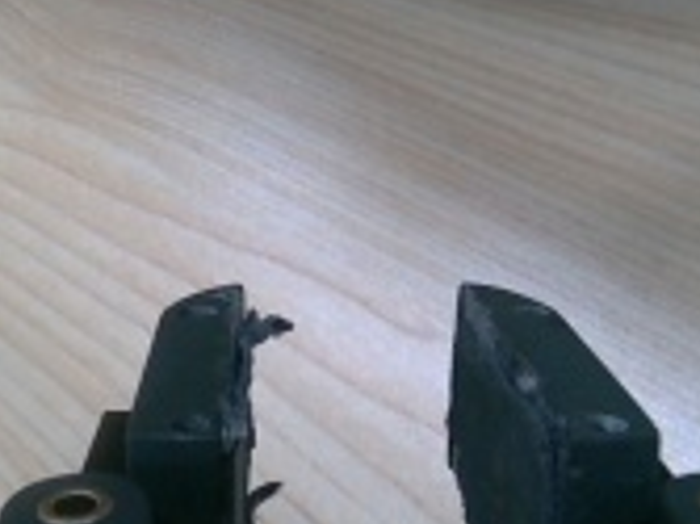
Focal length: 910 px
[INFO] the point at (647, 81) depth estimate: 19.2 centimetres.
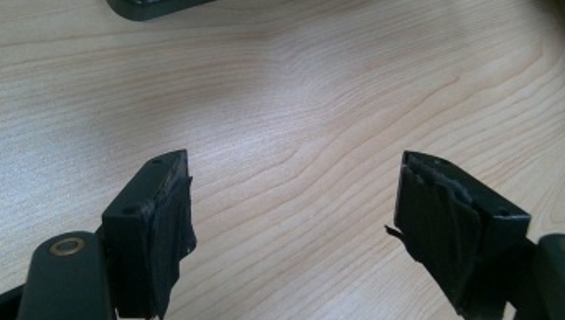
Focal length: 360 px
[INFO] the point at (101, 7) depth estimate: 16.1 centimetres.
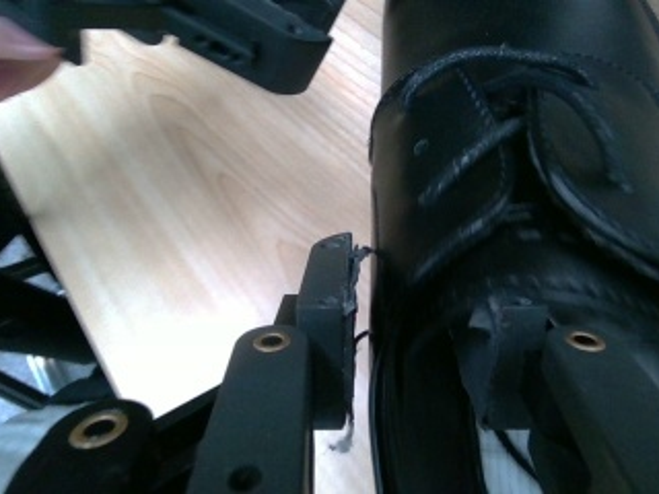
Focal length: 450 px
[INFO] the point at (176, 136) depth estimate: 27.8 centimetres.
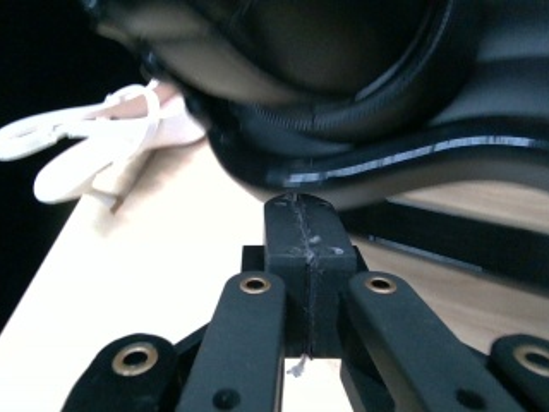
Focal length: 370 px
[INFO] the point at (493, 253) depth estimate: 18.9 centimetres.
